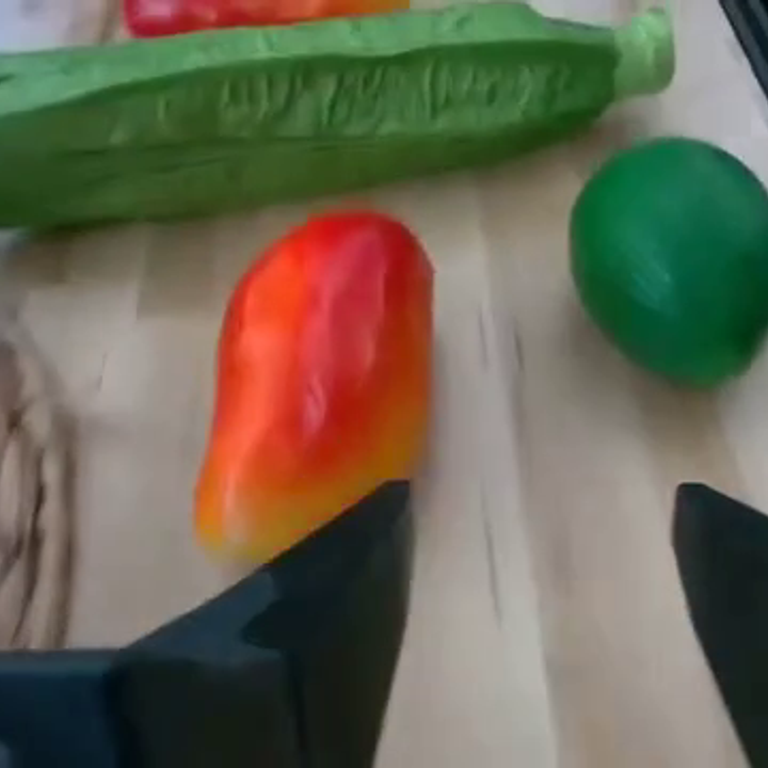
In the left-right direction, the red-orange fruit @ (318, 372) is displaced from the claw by 53 millimeters to the left.
